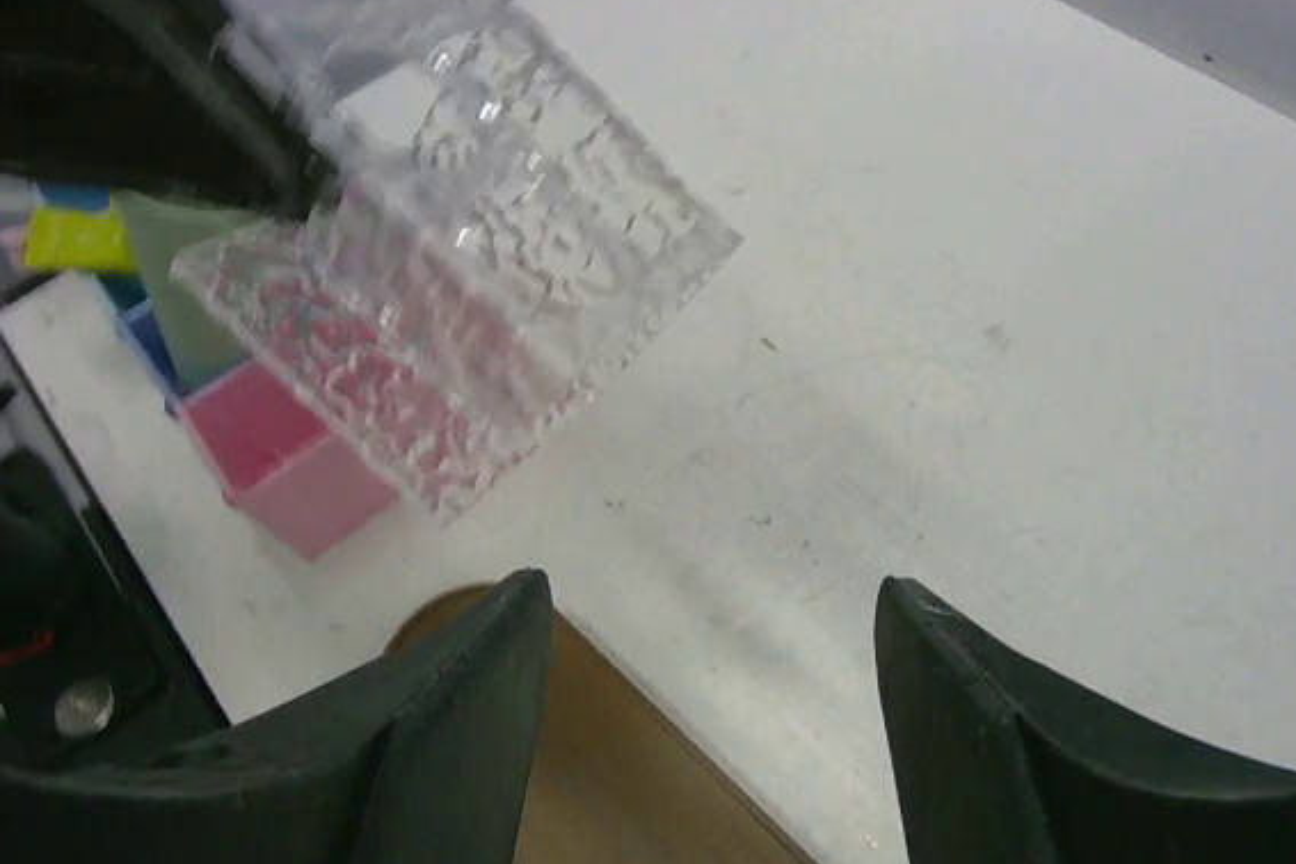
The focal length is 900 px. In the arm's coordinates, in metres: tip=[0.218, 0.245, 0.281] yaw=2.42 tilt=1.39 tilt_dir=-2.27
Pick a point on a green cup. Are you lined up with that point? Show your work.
Green cup: pixel (165, 227)
Spot straight below the gripper: (791, 831)
Offset right in the picture ~ -0.269 m
Offset up in the picture ~ 0.241 m
Picture right, in the arm's axes = (cos(yaw), sin(yaw)) = (cos(2.42), sin(2.42)) = (-0.751, 0.661)
Picture up, in the arm's axes = (-sin(yaw), cos(yaw)) = (-0.661, -0.751)
Move = offset right * picture right + offset up * picture up = -0.269 * (-0.751, 0.661) + 0.241 * (-0.661, -0.751) = (0.043, -0.359) m
New position = tip + move = (0.218, 0.245) + (0.043, -0.359) = (0.261, -0.114) m
Length of the move = sqrt(0.043**2 + (-0.359)**2) = 0.362 m
Lined up (within 0.02 m)? 0.362 >= 0.02, so no
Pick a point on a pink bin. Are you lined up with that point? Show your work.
Pink bin: pixel (286, 472)
Spot straight below the gripper: (791, 831)
Offset right in the picture ~ -0.236 m
Offset up in the picture ~ 0.160 m
Picture right, in the arm's axes = (cos(yaw), sin(yaw)) = (cos(2.42), sin(2.42)) = (-0.751, 0.661)
Picture up, in the arm's axes = (-sin(yaw), cos(yaw)) = (-0.661, -0.751)
Move = offset right * picture right + offset up * picture up = -0.236 * (-0.751, 0.661) + 0.160 * (-0.661, -0.751) = (0.071, -0.276) m
New position = tip + move = (0.218, 0.245) + (0.071, -0.276) = (0.289, -0.031) m
Length of the move = sqrt(0.071**2 + (-0.276)**2) = 0.285 m
Lined up (within 0.02 m)? 0.285 >= 0.02, so no
